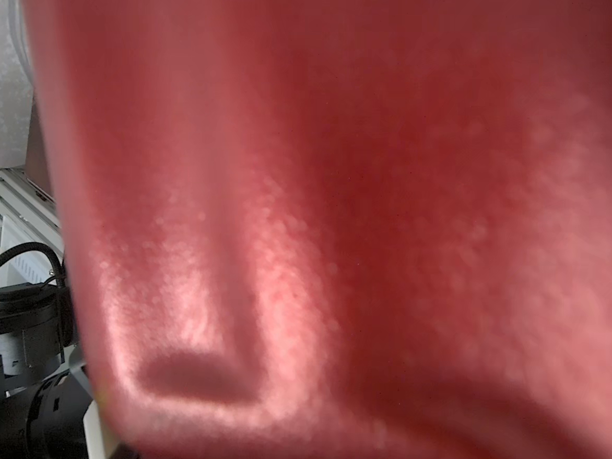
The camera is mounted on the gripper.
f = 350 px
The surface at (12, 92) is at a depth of 493mm.
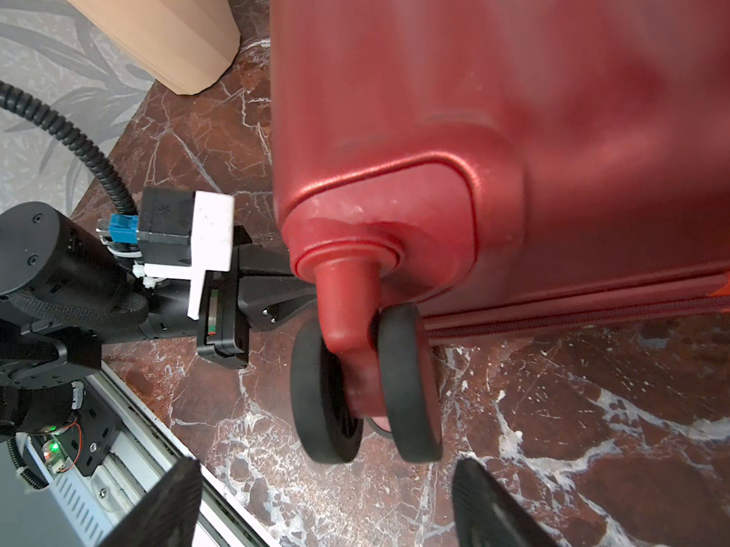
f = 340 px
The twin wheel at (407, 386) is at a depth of 114mm.
